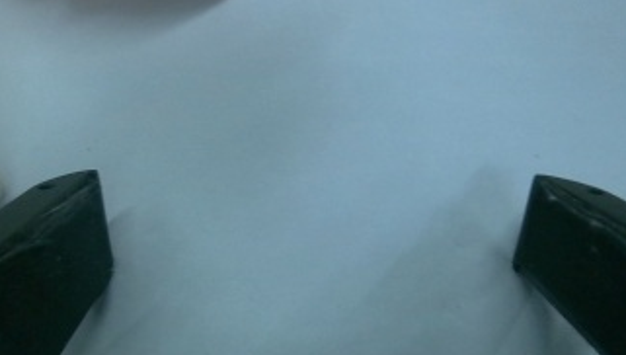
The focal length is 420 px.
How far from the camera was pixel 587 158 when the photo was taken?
0.376 ft

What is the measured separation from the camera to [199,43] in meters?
0.12

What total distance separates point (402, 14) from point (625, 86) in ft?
0.22

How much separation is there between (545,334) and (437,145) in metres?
0.05

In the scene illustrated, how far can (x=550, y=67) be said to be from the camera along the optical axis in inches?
5.02

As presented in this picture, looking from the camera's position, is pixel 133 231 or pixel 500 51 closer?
pixel 133 231

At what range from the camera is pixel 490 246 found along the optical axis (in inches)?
3.97

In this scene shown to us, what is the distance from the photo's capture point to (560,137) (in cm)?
11.7

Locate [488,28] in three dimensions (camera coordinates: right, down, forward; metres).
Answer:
(0.052, -0.045, 0.133)

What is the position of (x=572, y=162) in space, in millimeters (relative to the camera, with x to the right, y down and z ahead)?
(67, -4, 114)

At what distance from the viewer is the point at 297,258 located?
9.5 cm

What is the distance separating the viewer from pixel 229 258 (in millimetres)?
93

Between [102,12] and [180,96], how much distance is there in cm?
3.9

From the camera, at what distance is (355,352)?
0.285 ft

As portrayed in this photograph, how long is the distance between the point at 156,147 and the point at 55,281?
1.85 inches

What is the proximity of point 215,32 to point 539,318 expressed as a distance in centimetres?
10.8

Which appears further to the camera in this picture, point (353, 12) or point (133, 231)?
point (353, 12)

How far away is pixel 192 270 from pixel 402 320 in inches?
1.85

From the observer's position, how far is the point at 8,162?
0.322ft

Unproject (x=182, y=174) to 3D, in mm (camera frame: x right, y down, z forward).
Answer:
(-32, -1, 101)
